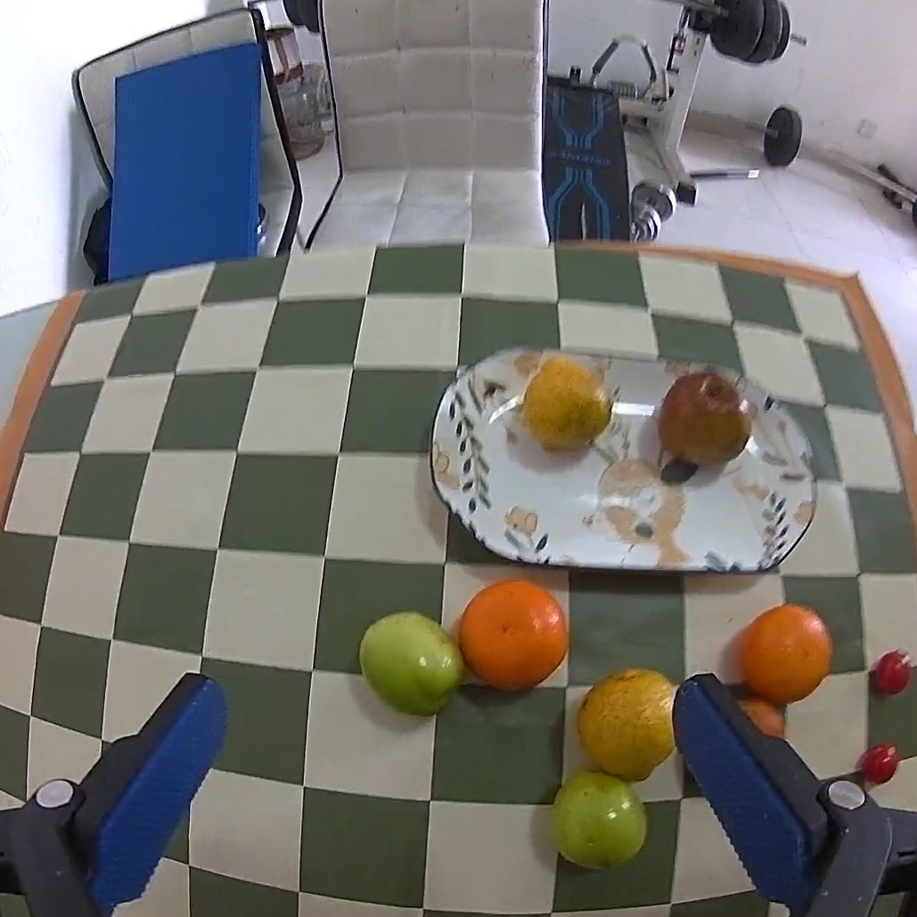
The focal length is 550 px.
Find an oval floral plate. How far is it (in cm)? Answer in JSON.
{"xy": [608, 505], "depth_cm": 34.9}
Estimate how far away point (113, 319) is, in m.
0.44
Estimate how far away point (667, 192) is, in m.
1.34
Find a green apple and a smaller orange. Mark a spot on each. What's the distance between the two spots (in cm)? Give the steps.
Green apple: pixel (409, 659), depth ≈ 28.1 cm
Smaller orange: pixel (513, 634), depth ≈ 28.5 cm
Gap across the image ≈ 5.6 cm
Depth gap = 28.5 - 28.1 = 0.4 cm
Total distance = sqrt(gap across the image^2 + depth gap^2) = sqrt(5.6^2 + 0.4^2) = 5.6 cm
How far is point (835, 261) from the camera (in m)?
1.40
